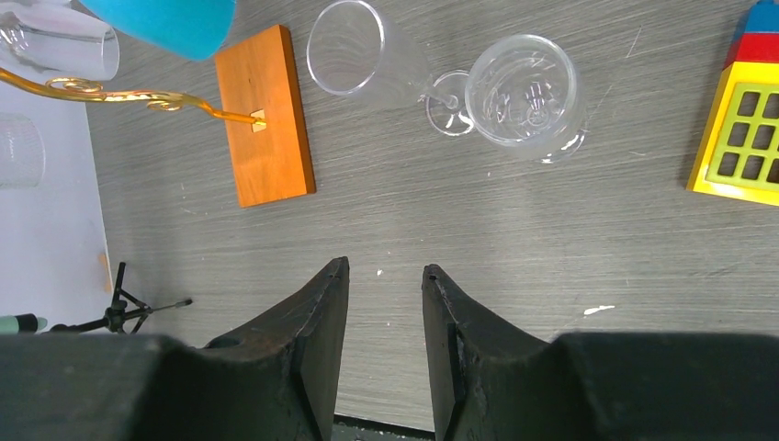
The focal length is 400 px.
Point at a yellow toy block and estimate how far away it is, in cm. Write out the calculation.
Pixel: (737, 161)
Edge pixels: (732, 197), (755, 63)
Size in pixels = √((755 − 732)² + (197 − 63)²) = 136 px
True size ≈ 9.6 cm
Depth = focal length × true size / size in pixels = 400 × 9.6 / 136 = 28.2 cm
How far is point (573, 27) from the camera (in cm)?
35.7
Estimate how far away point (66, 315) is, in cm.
74.9
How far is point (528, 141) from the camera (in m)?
0.218
